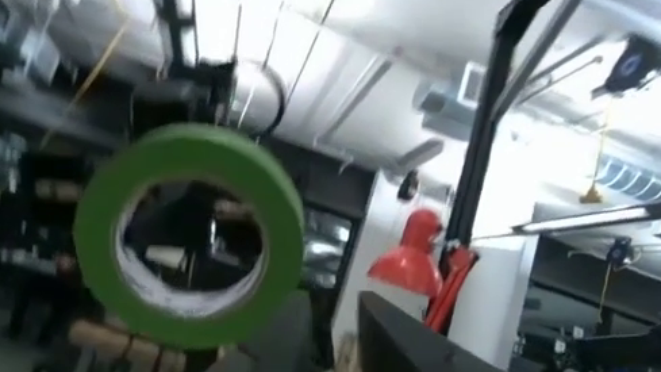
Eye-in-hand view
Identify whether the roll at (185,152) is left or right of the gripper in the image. left
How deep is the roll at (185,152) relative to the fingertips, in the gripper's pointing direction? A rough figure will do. 5 inches
